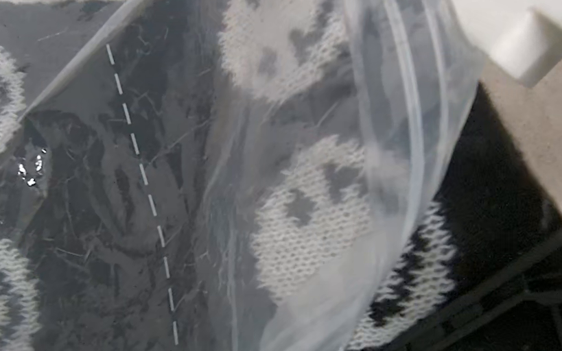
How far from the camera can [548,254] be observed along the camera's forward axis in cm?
11.1

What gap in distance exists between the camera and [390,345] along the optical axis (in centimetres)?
14.4

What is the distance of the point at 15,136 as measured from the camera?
19.5 centimetres

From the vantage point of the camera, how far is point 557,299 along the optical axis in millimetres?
110

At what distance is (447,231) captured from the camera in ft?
0.46

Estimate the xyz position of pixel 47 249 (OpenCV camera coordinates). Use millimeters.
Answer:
(-97, 29, 182)

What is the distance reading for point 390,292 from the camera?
14.4 centimetres

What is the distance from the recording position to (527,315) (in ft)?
0.39

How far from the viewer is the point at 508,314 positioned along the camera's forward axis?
4.81 inches

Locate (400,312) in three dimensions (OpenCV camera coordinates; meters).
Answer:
(0.037, 0.040, 0.143)

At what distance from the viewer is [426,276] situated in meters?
0.14
